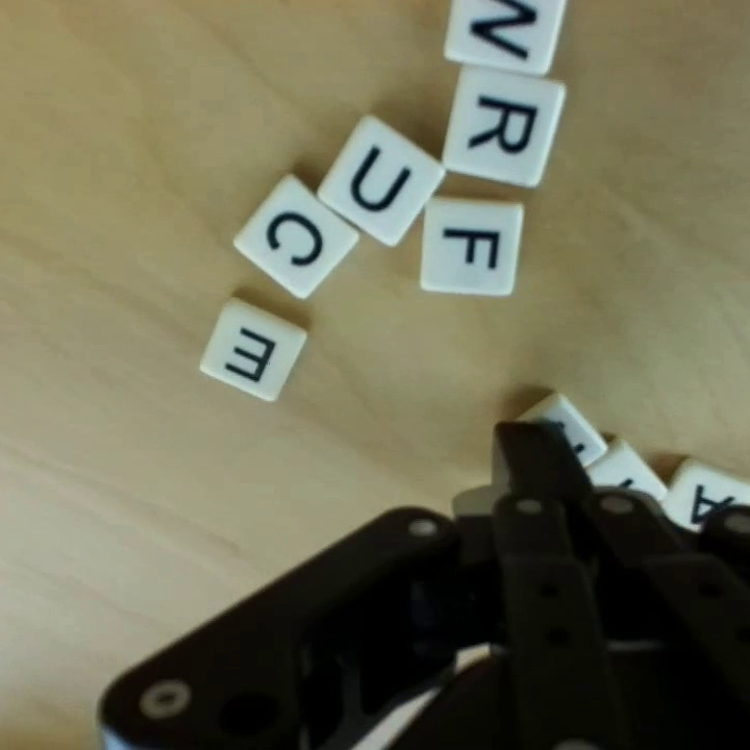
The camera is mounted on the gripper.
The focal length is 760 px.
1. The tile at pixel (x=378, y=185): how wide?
0.7 inches
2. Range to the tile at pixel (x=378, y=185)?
5.7 inches
